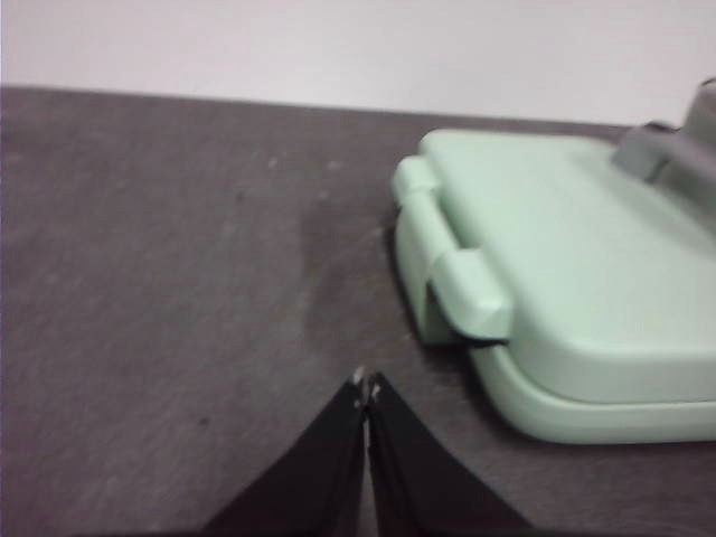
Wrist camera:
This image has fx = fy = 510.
- Camera-to-flat green griddle @ (x=558, y=257) range, in inches? No need to be exact. Digits only.
= 10
- Estimate the camera's range to the surface at (x=318, y=410). Use inches. No need to be exact. Digits only.
= 11
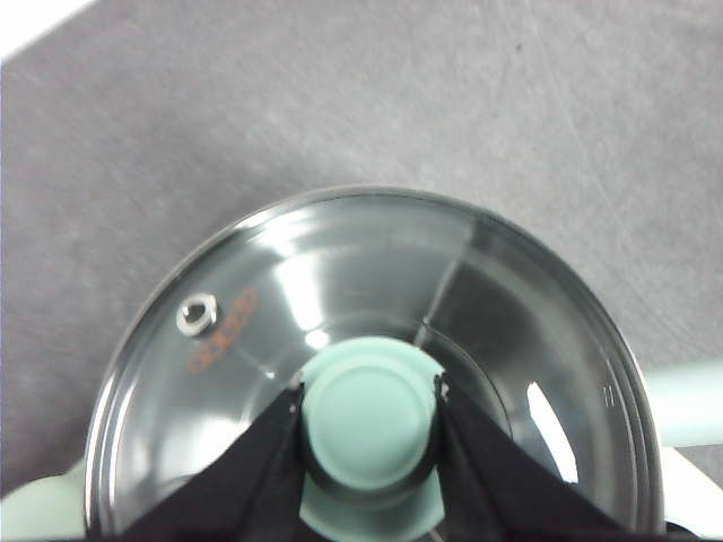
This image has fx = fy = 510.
- Camera-to-surface at (x=166, y=114) range, in inches? No need to be exact. Digits only.
= 15
- Estimate the camera's range to the surface at (x=191, y=439). Use inches. No need to be exact. Digits only.
= 6
